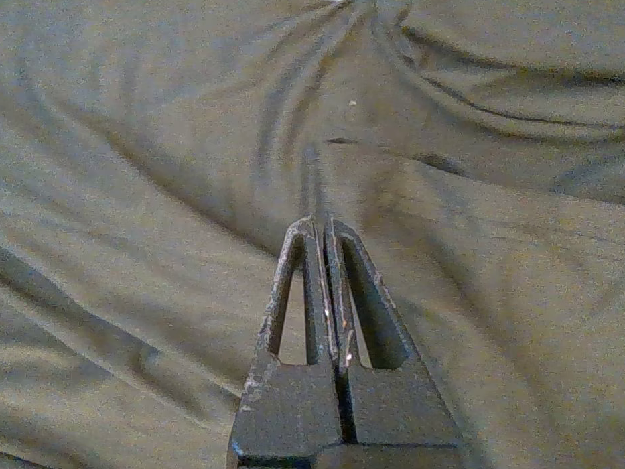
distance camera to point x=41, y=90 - 21.1 cm
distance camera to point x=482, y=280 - 17.0 cm
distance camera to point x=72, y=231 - 21.4 cm
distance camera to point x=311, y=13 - 19.3 cm
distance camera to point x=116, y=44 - 20.6 cm
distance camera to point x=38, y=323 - 21.6 cm
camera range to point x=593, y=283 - 17.4 cm
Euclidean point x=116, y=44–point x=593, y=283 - 23.8 cm
